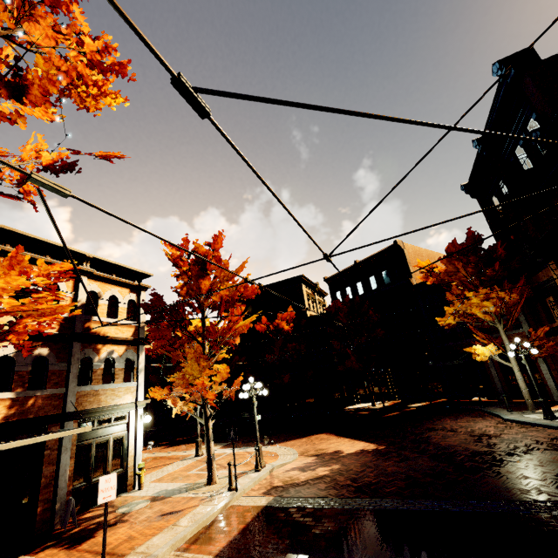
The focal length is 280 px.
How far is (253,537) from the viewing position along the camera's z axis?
6891 millimetres

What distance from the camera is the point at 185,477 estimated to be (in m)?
12.3

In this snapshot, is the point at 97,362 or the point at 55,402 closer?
the point at 55,402

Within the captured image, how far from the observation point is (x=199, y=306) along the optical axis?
12.1 meters

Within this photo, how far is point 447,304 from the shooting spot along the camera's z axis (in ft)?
74.4

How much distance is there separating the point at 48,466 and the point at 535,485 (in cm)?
1467

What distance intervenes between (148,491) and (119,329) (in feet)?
22.2

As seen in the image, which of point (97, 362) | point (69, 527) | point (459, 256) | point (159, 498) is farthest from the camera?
point (459, 256)

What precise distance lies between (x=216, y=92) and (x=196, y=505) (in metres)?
11.5

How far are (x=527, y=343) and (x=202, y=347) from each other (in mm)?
15248

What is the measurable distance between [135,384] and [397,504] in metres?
11.2

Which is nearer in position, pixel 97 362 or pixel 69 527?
pixel 69 527

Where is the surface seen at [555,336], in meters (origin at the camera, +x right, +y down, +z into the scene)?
(15.50, 3.20, 15.62)

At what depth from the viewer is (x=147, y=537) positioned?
7453mm

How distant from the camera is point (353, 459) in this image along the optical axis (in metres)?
11.6

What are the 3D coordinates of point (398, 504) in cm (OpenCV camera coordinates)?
(319, 600, 743)

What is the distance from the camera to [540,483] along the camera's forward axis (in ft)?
24.3

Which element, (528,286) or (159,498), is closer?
(159,498)

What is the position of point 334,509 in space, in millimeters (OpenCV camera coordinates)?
(1522, 6341, 7672)

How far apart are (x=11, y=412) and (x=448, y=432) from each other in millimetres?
17716

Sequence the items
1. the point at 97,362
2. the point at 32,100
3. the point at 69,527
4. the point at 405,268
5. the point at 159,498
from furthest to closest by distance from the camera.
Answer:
the point at 405,268
the point at 97,362
the point at 159,498
the point at 69,527
the point at 32,100

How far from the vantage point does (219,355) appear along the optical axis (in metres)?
13.3

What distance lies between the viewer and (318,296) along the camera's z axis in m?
40.8
